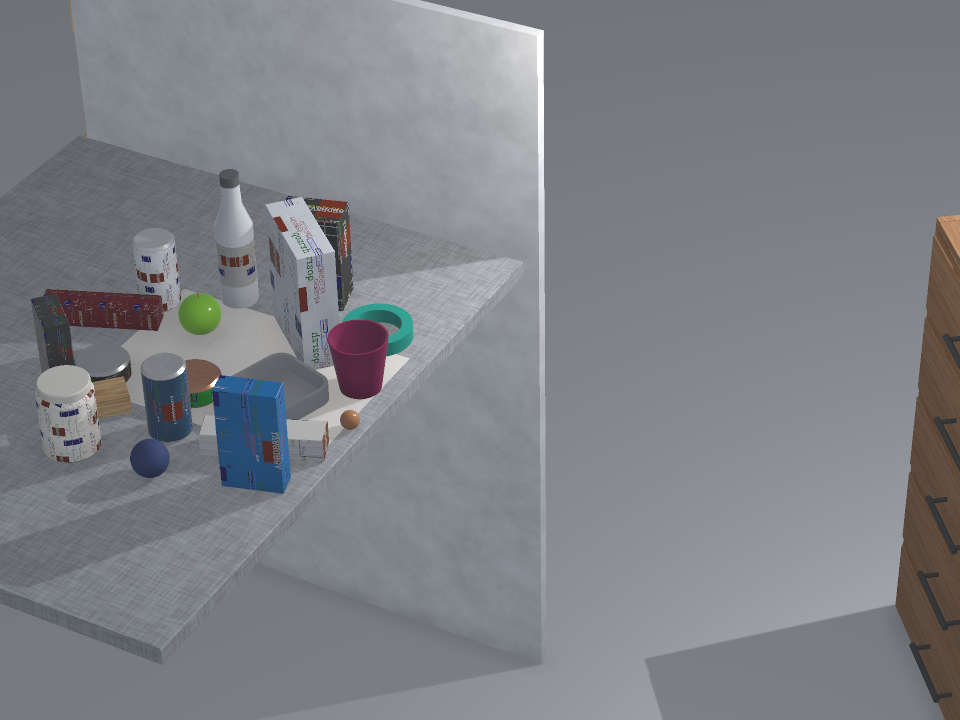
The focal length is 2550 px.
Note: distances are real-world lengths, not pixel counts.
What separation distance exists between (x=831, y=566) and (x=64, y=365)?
70.08 inches

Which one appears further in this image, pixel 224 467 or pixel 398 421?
pixel 398 421

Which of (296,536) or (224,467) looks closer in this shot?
(224,467)

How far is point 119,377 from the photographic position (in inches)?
150.59

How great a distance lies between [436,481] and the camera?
4.545 meters

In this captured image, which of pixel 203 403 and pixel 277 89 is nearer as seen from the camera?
pixel 203 403

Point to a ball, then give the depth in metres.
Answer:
[149,458], 3.643 metres

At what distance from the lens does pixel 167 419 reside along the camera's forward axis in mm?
3714

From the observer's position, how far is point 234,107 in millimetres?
4293

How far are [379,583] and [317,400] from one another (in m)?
1.040

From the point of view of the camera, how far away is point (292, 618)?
4.786 metres

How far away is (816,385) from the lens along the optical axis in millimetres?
5344

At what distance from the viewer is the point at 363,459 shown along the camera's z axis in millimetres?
4607

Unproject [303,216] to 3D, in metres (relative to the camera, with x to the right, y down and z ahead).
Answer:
(-0.267, -0.217, 3.851)

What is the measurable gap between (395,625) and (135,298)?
1.057 metres

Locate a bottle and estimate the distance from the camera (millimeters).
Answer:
(235,246), 3951 millimeters

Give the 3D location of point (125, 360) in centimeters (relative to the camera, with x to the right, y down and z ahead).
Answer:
(-53.7, 0.1, 385.3)

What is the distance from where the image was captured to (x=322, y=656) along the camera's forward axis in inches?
185.04

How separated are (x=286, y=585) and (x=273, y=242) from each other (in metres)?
1.156
